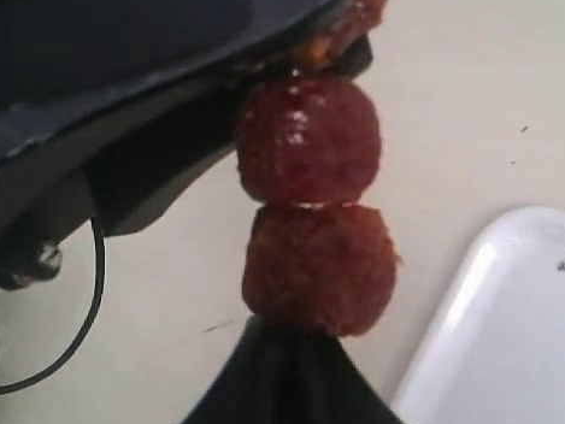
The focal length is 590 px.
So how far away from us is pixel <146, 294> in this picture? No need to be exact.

About 25 in

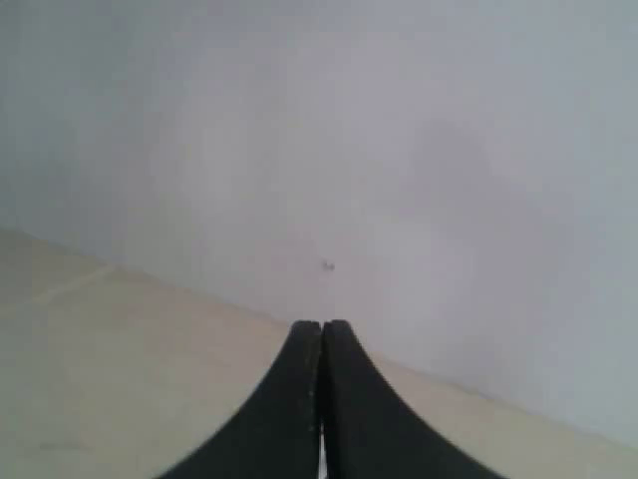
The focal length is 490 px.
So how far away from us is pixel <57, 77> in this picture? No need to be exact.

About 36 in

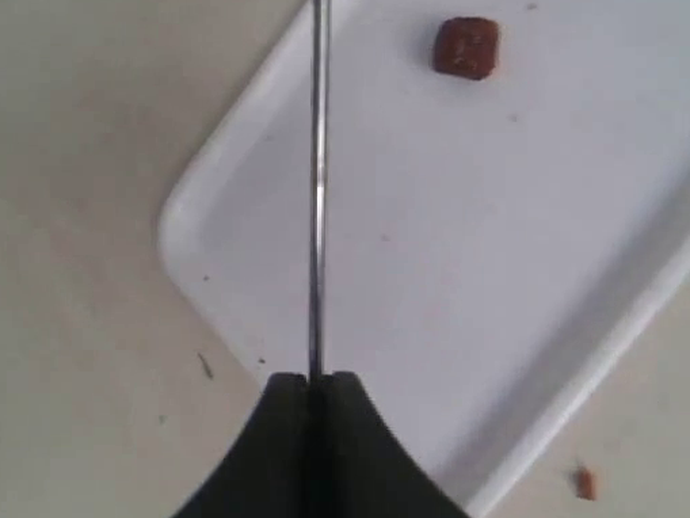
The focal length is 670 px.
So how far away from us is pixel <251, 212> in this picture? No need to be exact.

About 12 in

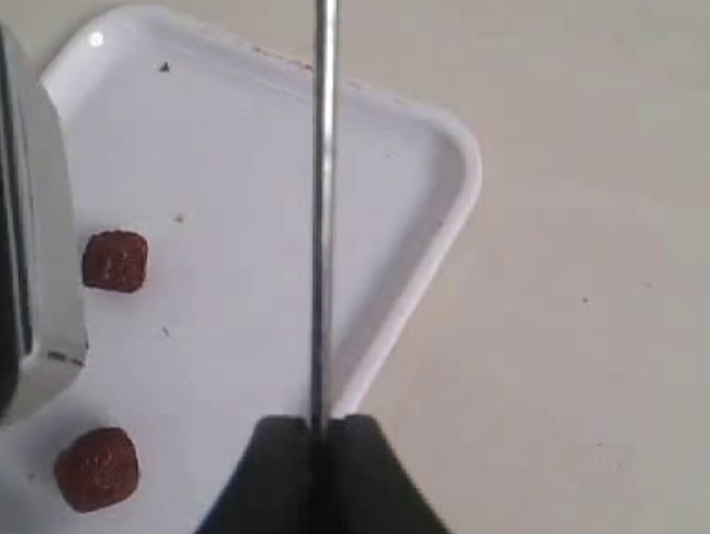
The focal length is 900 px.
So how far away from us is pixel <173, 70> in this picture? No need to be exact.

About 15 in

